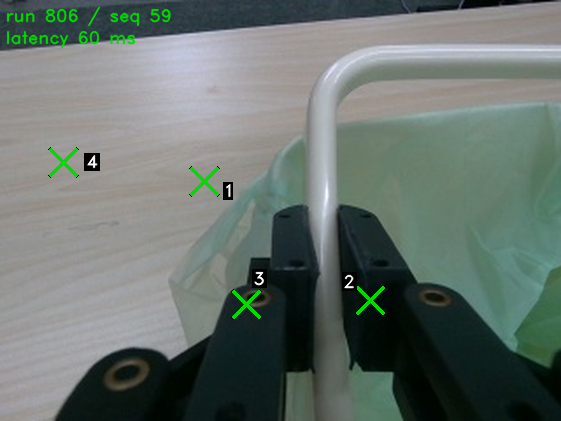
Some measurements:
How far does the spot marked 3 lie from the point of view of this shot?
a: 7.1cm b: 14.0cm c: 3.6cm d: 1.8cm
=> a
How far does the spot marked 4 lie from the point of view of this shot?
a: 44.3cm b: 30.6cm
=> b
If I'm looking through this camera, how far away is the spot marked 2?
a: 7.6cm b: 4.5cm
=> a
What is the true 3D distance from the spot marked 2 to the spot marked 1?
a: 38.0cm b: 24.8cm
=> b
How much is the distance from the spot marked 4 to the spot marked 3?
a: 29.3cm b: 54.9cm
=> a
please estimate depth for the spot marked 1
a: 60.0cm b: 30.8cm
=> b
